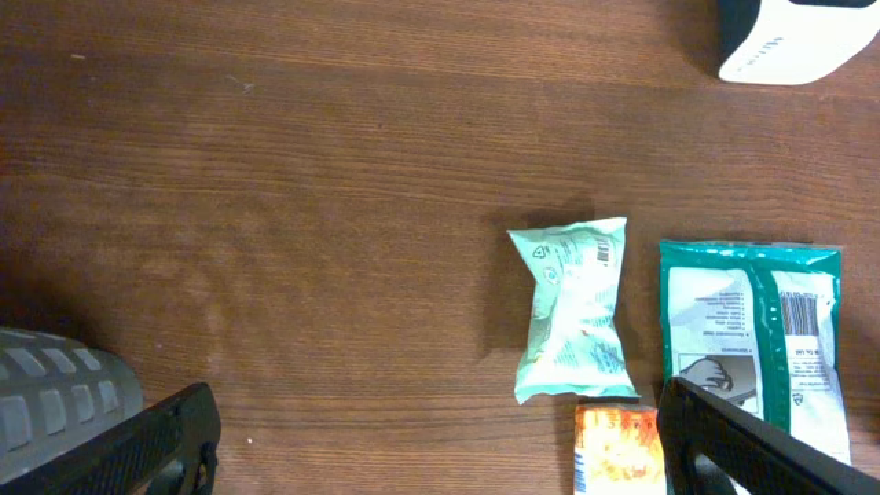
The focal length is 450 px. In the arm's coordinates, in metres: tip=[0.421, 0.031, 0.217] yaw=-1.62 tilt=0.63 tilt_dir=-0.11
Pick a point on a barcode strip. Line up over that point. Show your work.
Barcode strip: at (799, 301)
Where the gripper would land: (423, 349)
Gap right in the image ≈ 0.275 m
Gap up in the image ≈ 0.036 m
Image right, in the arm's axes = (cos(yaw), sin(yaw)) = (cos(-1.62), sin(-1.62)) = (-0.049, -0.999)
Image up, in the arm's axes = (-sin(yaw), cos(yaw)) = (0.999, -0.049)
Move = gap right × image right + gap up × image up = 0.275 × (-0.049, -0.999) + 0.036 × (0.999, -0.049) = (0.022, -0.276) m
Goal = tip + move = (0.421, 0.031) + (0.022, -0.276) = (0.443, -0.245) m
Length of the move = √(0.022² + (-0.276)²) = 0.277 m
Lined up to begin with (within 0.02 m)? 0.277 ≥ 0.02, so no
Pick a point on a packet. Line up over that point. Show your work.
Packet: at (572, 255)
Where the gripper would land: (423, 349)
Gap right in the image ≈ 0.096 m
Gap up in the image ≈ 0.063 m
Image right, in the arm's axes = (cos(yaw), sin(yaw)) = (cos(-1.62), sin(-1.62)) = (-0.049, -0.999)
Image up, in the arm's axes = (-sin(yaw), cos(yaw)) = (0.999, -0.049)
Move = gap right × image right + gap up × image up = 0.096 × (-0.049, -0.999) + 0.063 × (0.999, -0.049) = (0.058, -0.099) m
Goal = tip + move = (0.421, 0.031) + (0.058, -0.099) = (0.479, -0.068) m
Length of the move = √(0.058² + (-0.099)²) = 0.115 m
Lined up to begin with (within 0.02 m)? 0.115 ≥ 0.02, so no
